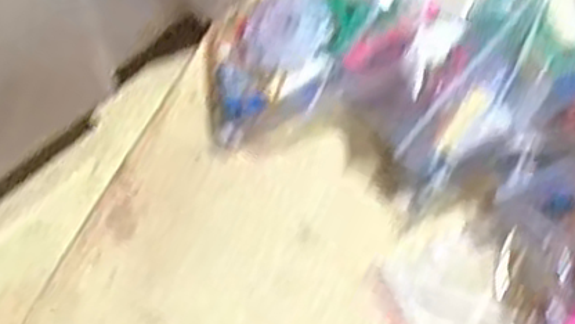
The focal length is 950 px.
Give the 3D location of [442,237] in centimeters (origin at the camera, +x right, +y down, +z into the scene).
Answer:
(6.2, 3.0, 37.8)

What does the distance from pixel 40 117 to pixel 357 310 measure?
15.0cm

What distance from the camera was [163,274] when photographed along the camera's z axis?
388 mm

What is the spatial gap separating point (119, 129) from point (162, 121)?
0.070ft

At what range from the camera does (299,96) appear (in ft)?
1.31

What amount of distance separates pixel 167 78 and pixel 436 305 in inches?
6.22

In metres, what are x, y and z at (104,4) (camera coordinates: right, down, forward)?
(-0.070, -0.061, 0.369)

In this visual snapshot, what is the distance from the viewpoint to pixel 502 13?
0.36 meters

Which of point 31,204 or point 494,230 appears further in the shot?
point 31,204

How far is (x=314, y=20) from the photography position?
397 mm

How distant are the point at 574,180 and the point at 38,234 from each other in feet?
0.73

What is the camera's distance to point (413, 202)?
15.12 inches

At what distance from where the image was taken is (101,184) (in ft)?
1.35

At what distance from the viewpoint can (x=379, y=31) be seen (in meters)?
0.40

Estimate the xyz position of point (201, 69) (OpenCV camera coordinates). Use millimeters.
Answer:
(-38, -41, 426)

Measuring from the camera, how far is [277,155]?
1.317 ft

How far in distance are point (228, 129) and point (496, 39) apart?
4.62 inches

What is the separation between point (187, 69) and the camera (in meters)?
0.43

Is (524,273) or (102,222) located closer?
(524,273)

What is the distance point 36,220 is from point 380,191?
0.15 meters
